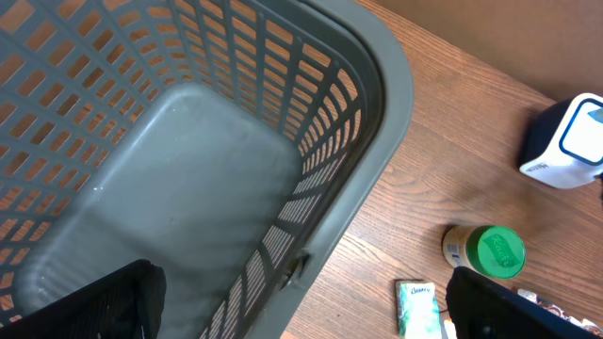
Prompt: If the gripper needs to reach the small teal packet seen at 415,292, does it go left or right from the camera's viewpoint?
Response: right

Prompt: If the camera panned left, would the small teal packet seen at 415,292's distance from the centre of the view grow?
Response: yes

